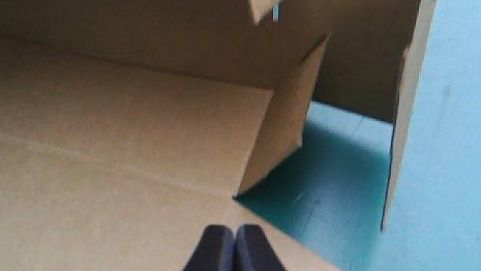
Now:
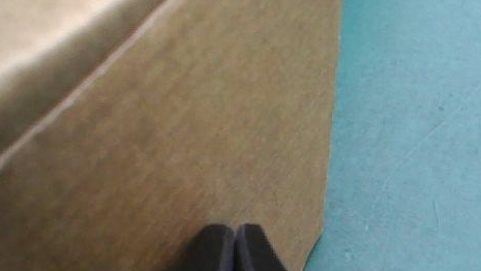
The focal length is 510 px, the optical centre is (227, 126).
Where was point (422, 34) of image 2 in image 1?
hidden
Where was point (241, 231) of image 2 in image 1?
on the gripper
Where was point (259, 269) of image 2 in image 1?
on the gripper
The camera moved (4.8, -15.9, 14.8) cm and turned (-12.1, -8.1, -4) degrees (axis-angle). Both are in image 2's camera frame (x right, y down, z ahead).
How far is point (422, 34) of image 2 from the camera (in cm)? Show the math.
Same point in image 1: hidden, so can't triangulate
Estimated depth ≈ 29.6 cm
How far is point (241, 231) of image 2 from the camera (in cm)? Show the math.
Same point in image 1: it moves with the camera, so can't triangulate
Estimated depth ≈ 11.4 cm
